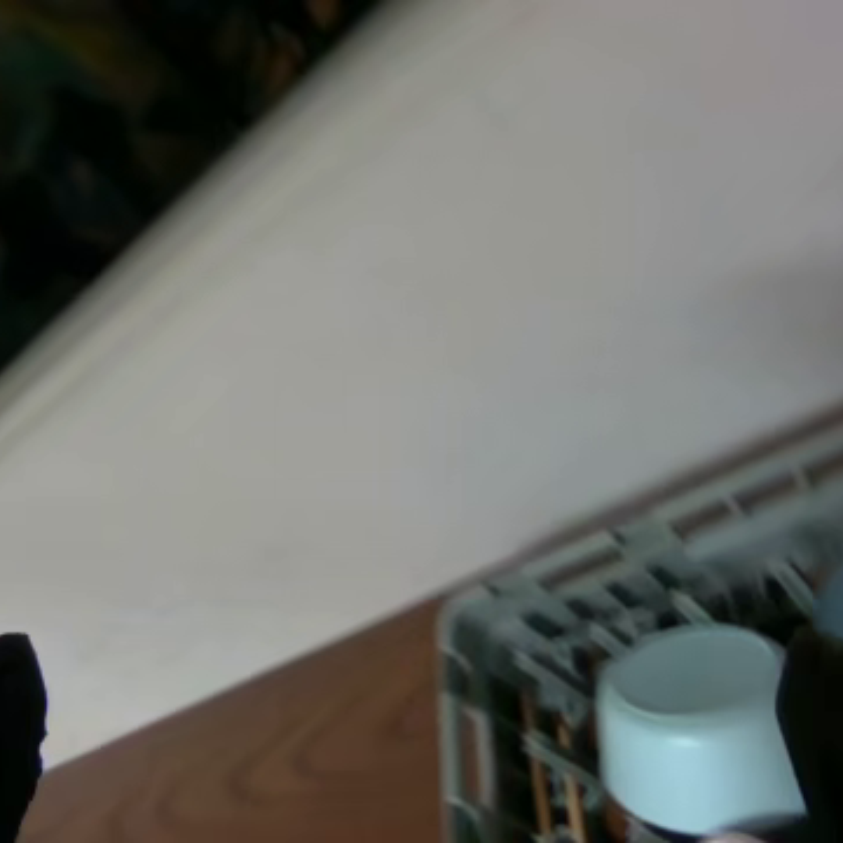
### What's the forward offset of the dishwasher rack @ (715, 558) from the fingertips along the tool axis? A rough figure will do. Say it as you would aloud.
Three hundred twenty-five millimetres

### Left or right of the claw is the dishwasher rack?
Right

